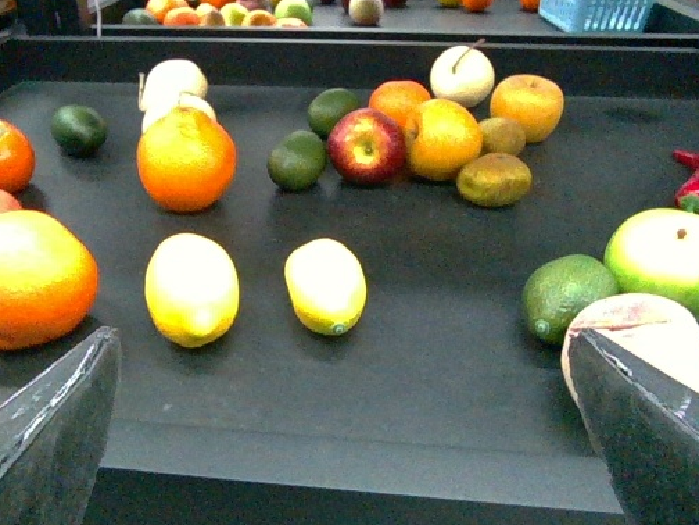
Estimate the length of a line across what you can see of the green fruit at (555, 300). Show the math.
True span ≈ 7.3 cm
Edges: (527, 326), (599, 261)
Span in pixels = √((599 - 527)² + (326 - 261)²) = 97 px
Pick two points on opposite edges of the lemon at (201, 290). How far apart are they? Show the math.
True span ≈ 6.7 cm
Edges: (144, 290), (239, 290)
Span in pixels = 239 - 144 = 95 px
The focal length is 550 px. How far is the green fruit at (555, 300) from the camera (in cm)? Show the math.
Distance = focal length × true span / span in pixels = 550 × 7.3 / 97 = 41.4 cm
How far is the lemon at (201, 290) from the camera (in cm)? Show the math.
Distance = focal length × true span / span in pixels = 550 × 6.7 / 95 = 38.8 cm
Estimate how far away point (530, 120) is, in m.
0.69
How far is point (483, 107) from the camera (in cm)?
82.8
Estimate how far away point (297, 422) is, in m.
0.34
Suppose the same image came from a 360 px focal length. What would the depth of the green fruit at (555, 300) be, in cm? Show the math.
Distance = focal length × true span / span in pixels = 360 × 7.3 / 97 = 27.1 cm
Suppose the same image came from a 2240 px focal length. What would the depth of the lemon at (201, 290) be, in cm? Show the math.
Distance = focal length × true span / span in pixels = 2240 × 6.7 / 95 = 158.0 cm
